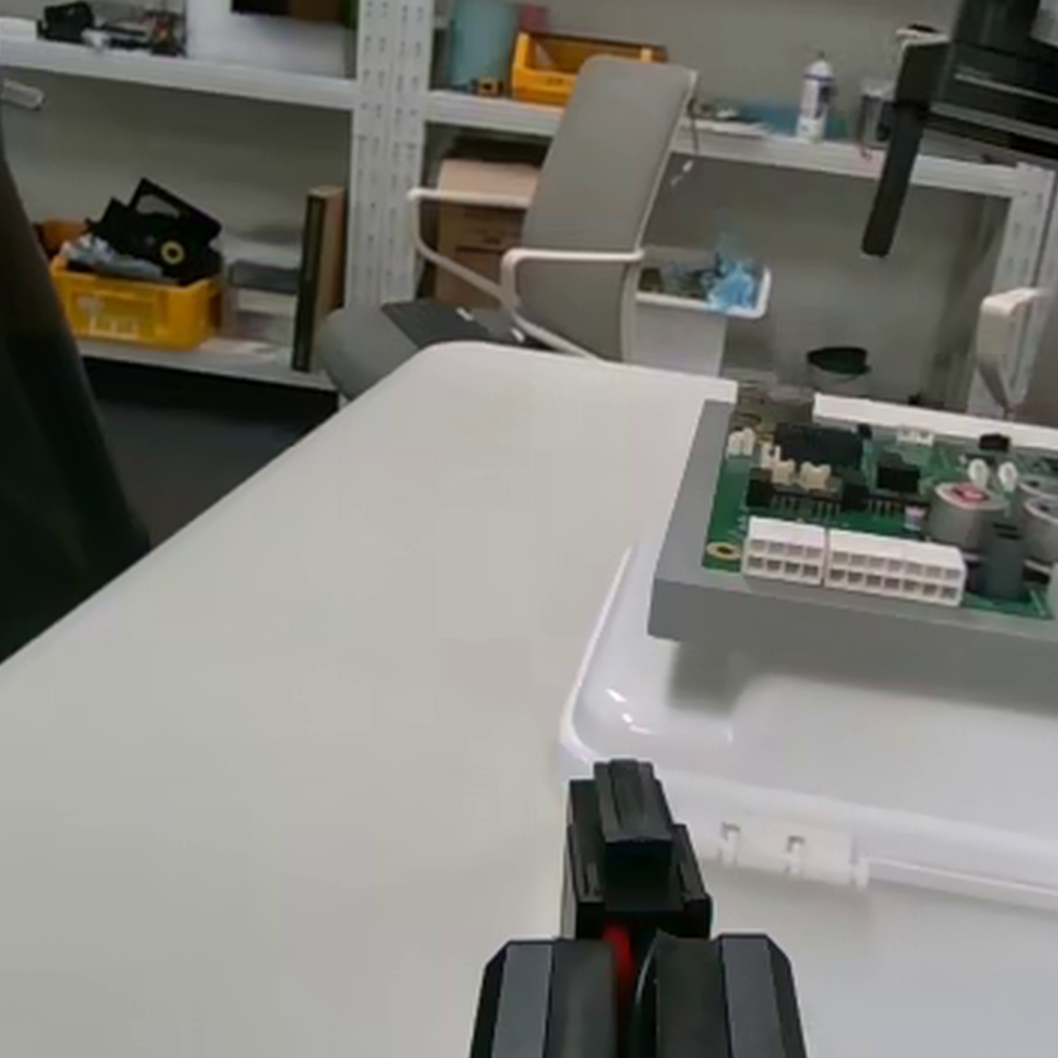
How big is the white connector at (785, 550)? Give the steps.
Real span ≈ 2.0 cm
Opposite edges: (744, 545), (824, 556)
Span in pixels = √((824 - 744)² + (556 - 545)²) = 81 px
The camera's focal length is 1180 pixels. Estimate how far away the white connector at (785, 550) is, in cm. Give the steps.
Distance = focal length · real span / span in pixels = 1180 · 2.0 / 81 = 29.1 cm
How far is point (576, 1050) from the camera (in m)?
0.092
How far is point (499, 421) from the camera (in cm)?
88.0
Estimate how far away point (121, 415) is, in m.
2.659
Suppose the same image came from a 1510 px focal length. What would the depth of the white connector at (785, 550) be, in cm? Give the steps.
Distance = focal length · real span / span in pixels = 1510 · 2.0 / 81 = 37.3 cm
